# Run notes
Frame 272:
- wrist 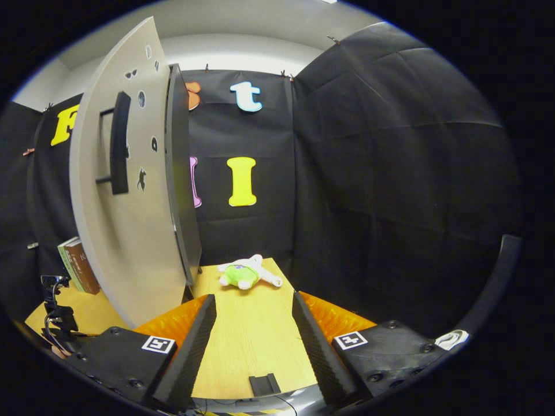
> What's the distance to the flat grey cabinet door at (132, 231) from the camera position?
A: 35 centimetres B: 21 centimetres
B
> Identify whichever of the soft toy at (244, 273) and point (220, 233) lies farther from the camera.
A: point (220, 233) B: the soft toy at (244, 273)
A
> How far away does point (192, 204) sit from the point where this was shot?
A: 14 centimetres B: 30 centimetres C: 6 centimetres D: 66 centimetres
D
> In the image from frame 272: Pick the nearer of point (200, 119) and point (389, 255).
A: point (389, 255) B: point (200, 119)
A
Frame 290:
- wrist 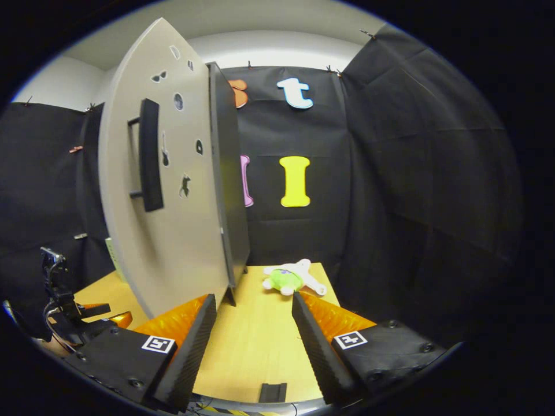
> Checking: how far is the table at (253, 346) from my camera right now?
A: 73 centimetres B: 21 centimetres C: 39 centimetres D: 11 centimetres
C
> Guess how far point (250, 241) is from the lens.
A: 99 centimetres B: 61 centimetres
A
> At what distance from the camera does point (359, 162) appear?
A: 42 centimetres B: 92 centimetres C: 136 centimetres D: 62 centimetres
B
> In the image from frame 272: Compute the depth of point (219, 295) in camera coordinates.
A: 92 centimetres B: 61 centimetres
B
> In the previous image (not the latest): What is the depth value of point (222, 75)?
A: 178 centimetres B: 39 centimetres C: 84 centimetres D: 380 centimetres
C
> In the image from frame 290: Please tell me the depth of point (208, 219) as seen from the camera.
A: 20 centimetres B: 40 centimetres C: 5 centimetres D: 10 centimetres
B
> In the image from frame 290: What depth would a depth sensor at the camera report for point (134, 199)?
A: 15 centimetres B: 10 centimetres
A
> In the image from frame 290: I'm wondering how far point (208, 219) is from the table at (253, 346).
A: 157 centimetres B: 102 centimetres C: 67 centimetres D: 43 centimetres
D
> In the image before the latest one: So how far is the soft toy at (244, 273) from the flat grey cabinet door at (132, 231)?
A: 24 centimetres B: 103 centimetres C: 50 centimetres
C
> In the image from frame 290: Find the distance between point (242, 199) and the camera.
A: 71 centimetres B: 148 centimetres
A
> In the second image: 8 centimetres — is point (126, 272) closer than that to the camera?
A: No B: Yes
A
